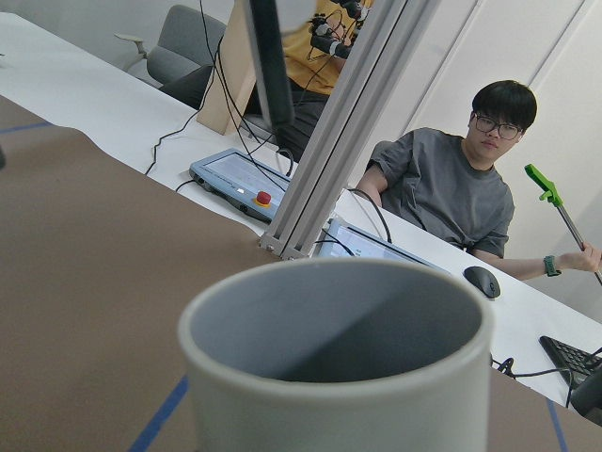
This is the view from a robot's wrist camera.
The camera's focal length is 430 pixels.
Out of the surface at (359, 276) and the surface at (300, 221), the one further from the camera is the surface at (300, 221).
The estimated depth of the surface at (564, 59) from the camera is 2.077 metres.
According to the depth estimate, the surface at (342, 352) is 0.157 metres from the camera.
